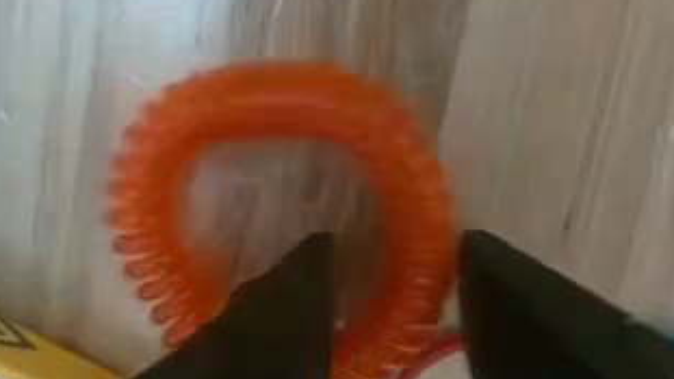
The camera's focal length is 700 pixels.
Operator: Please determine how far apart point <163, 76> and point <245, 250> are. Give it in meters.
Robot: 0.029m
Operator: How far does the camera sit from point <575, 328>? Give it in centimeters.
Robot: 7.4cm
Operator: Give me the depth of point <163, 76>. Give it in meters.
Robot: 0.104m
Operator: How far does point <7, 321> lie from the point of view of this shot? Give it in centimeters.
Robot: 11.1cm
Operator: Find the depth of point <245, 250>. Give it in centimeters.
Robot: 10.8cm
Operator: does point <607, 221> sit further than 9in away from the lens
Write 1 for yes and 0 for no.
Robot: 0
